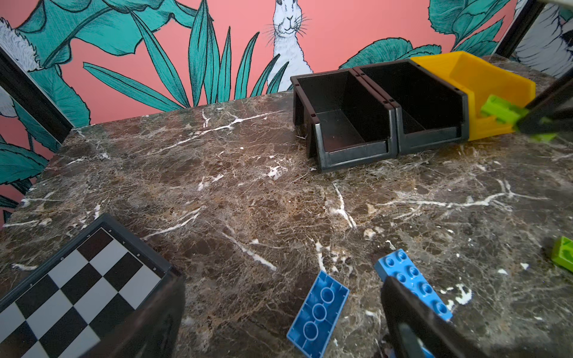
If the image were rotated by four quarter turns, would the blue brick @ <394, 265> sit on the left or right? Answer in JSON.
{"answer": "right"}
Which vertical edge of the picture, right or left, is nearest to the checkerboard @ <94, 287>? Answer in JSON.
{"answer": "left"}
